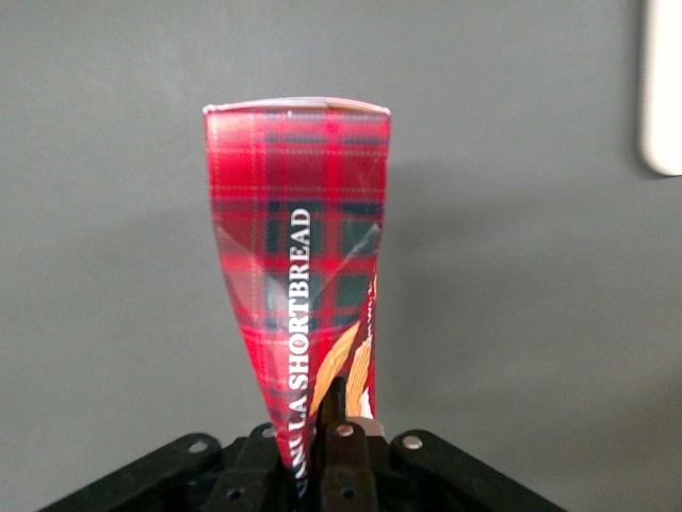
How much distance separates the camera from the surface at (160,409)?
Answer: 15.2 inches
How much distance separates the camera from the surface at (654,92)?
Answer: 13.2 inches
How much distance separates the camera from the surface at (376,470)?
Answer: 4.1 inches
How much distance separates the camera from the surface at (463,476)?
Answer: 3.7 inches
How much distance separates the camera from the surface at (550,371)?
Answer: 15.9 inches
How much distance separates the camera from the surface at (491,396)?
Answer: 16.1 inches
Where along the depth axis is the surface at (201,272), counting from the camera?
Answer: 13.9 inches
how far apart the surface at (654,92) and the surface at (491,396)
Answer: 11.8 inches
